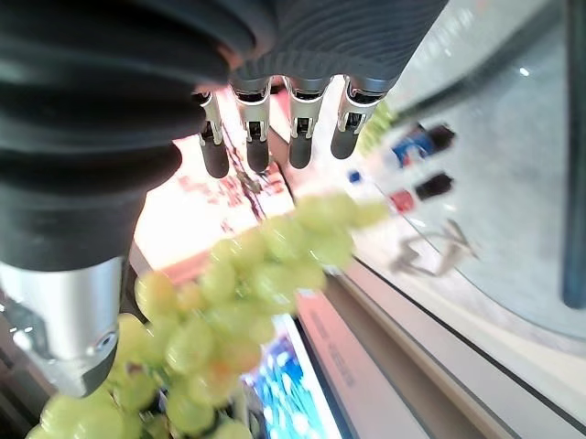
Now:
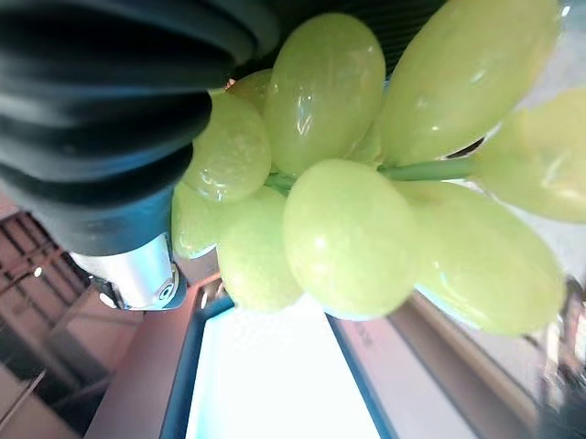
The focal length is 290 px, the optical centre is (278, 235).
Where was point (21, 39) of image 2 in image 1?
on the gripper
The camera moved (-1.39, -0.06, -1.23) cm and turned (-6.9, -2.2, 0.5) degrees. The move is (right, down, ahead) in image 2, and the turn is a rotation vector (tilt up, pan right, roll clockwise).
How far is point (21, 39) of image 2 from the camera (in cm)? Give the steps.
Same point in image 1: it moves with the camera, so can't triangulate
Depth by eye ≈ 2.9 cm
